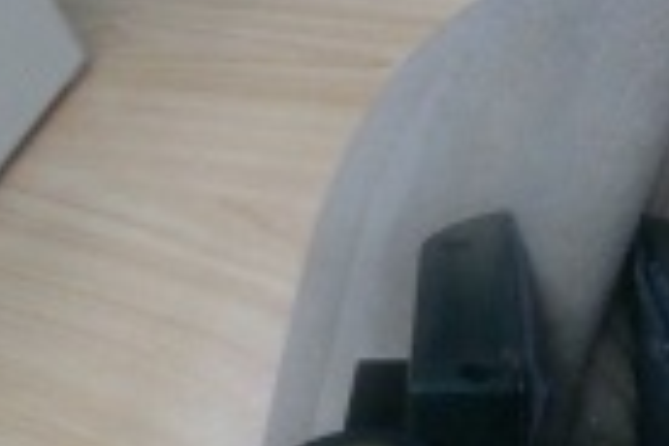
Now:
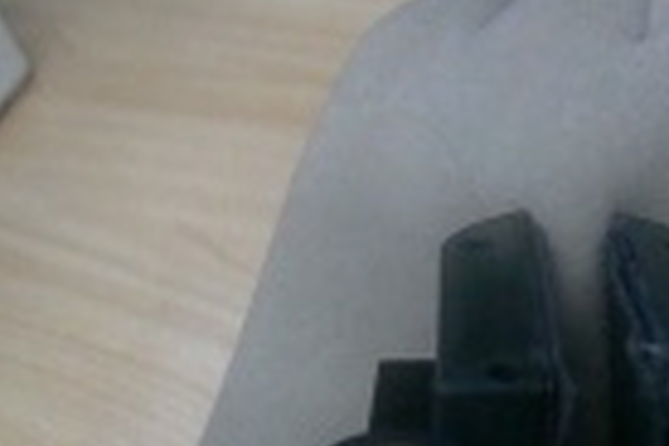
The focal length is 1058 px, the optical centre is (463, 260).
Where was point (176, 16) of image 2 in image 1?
[226, 7]
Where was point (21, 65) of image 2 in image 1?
[79, 55]
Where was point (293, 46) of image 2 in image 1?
[336, 31]
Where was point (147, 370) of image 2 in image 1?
[192, 332]
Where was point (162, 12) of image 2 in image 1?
[212, 3]
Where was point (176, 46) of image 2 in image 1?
[225, 34]
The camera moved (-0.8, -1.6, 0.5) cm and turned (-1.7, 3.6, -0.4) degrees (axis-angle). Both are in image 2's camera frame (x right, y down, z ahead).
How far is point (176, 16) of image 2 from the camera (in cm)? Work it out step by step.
Same point in image 1: (226, 7)
Lens distortion: small
Without the rotation = (226, 7) rotated by (1.7, -3.6, 0.4) degrees = (155, -33)
Parallax in y = -33 - 16 = -49 px
Pixels from centre = -33 - 260 = -293 px
Depth = (focal length * move down - pixels from centre * move ahead) / parallax = (1058 * (-1.6) - (-293) * 0.5) / (-49) = (-1692.8 - (-146.5)) / (-49) = -1546.3 / (-49) = 31.6 cm
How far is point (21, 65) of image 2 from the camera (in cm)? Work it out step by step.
Same point in image 1: (79, 55)
Lens distortion: small
Without the rotation = (79, 55) rotated by (1.7, -3.6, 0.4) degrees = (1, 14)
Parallax in y = 14 - 65 = -51 px
Pixels from centre = 14 - 260 = -246 px
Depth = (focal length * move down - pixels from centre * move ahead) / parallax = (1058 * (-1.6) - (-246) * 0.5) / (-51) = (-1692.8 - (-123)) / (-51) = -1569.8 / (-51) = 30.8 cm
